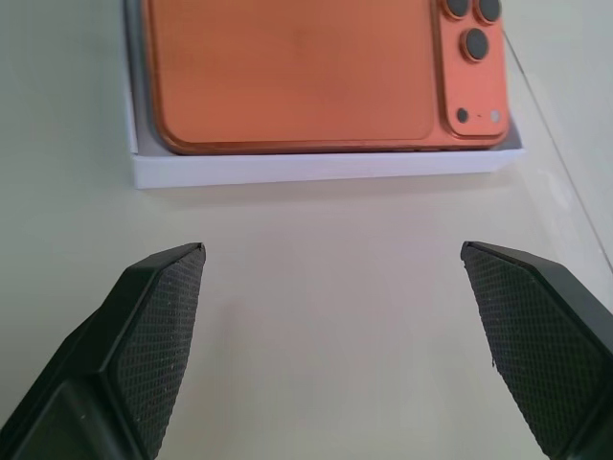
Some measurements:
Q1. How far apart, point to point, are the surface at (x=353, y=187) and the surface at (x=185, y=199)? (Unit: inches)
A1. 3.1 inches.

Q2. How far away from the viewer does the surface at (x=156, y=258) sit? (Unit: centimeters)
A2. 8.5 centimeters.

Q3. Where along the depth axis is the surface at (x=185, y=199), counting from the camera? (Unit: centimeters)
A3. 14.8 centimeters.

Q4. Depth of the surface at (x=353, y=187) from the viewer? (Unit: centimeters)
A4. 18.1 centimeters.

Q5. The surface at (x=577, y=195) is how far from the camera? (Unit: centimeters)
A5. 24.0 centimeters.

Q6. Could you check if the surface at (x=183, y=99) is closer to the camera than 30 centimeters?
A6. Yes.

